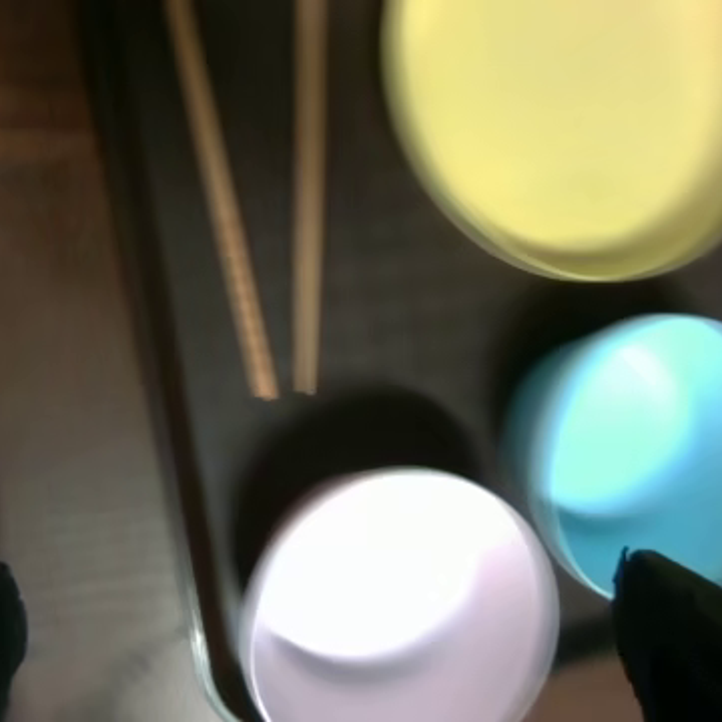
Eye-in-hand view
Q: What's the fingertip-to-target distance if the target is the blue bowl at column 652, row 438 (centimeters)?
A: 27.4 centimetres
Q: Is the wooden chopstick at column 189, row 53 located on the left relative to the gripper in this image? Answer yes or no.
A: yes
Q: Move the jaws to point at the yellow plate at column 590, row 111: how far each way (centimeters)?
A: right 12.8 centimetres and up 4.5 centimetres
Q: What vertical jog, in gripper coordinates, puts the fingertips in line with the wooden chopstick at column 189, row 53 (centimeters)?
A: up 6.9 centimetres
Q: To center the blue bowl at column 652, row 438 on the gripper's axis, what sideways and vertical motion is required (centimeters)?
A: right 16.7 centimetres and down 9.8 centimetres
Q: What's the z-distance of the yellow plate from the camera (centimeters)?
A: 29.2 centimetres
